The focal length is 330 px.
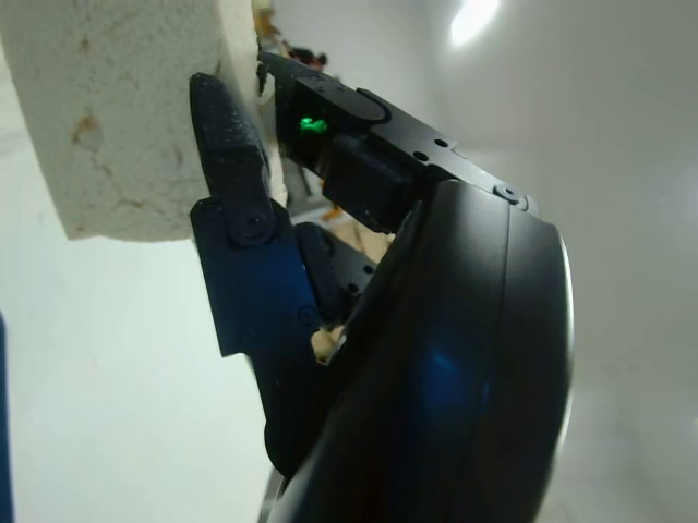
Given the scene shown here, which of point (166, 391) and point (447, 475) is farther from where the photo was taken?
point (166, 391)

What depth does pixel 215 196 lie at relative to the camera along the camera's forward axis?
0.257 feet

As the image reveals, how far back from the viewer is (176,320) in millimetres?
478

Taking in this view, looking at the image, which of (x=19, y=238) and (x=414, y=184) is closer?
(x=414, y=184)

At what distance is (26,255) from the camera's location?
0.30 meters

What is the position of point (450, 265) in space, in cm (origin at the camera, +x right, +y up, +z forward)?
(2.1, -0.2, 6.0)

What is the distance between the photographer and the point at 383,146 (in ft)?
0.30

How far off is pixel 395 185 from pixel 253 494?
64.8 centimetres

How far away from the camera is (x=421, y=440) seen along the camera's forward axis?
0.05 metres

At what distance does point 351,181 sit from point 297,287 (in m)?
0.04

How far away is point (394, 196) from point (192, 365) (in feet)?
1.61

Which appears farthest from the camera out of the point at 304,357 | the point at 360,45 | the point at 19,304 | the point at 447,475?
the point at 360,45

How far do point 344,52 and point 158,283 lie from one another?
156.94 inches

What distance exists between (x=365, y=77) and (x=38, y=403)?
420.9 cm

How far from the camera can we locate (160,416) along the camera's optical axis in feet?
1.33

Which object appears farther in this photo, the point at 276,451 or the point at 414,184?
the point at 414,184

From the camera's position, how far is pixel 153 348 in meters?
0.42

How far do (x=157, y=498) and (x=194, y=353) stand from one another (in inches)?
7.20

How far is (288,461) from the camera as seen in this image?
0.07 meters

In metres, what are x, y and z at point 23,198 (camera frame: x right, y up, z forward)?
(-0.302, 0.055, 0.310)

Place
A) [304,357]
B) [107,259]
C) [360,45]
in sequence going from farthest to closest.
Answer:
[360,45], [107,259], [304,357]

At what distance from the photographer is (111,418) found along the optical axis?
0.34 meters

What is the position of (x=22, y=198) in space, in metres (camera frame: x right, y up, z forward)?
(-0.302, 0.055, 0.308)
